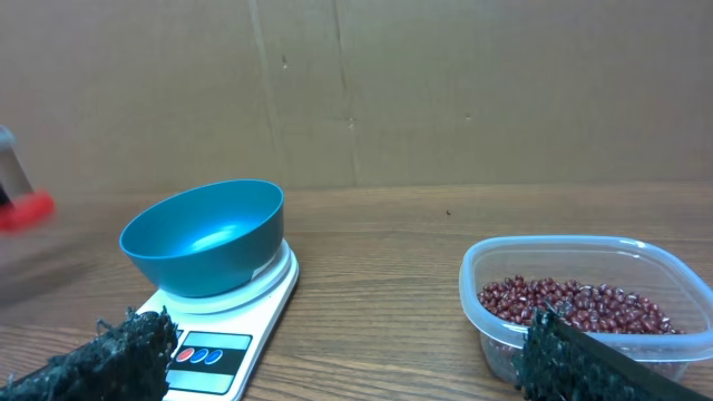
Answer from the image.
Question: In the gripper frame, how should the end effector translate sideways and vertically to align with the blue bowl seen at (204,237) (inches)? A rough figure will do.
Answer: Aligning the claw with the blue bowl seen at (204,237) in the gripper's own frame takes 7 inches to the left and 6 inches down.

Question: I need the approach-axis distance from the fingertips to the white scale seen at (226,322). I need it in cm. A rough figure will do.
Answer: Approximately 19 centimeters.

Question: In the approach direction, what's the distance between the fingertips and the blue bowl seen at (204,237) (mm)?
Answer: Estimated 312 millimeters.

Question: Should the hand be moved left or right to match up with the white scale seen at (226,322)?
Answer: left

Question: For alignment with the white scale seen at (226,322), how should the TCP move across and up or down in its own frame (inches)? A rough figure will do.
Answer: It's 5 inches to the left and 7 inches down.

